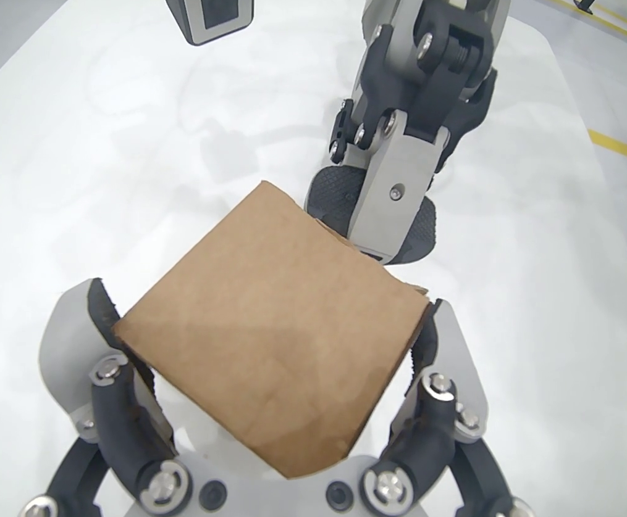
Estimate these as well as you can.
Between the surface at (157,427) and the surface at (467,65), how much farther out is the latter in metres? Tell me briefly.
By about 0.034 meters.
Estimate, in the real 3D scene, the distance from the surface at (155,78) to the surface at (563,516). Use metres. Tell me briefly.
They're about 0.426 meters apart.
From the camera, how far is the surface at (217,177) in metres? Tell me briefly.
It's 0.212 meters away.
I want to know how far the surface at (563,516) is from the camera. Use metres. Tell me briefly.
Depth: 0.165 meters.
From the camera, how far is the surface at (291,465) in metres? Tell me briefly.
The camera is 0.076 meters from the surface at (291,465).
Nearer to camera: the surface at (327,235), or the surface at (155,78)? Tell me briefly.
The surface at (327,235), it seems.
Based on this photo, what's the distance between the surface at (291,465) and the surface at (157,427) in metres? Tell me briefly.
Looks like 0.038 meters.
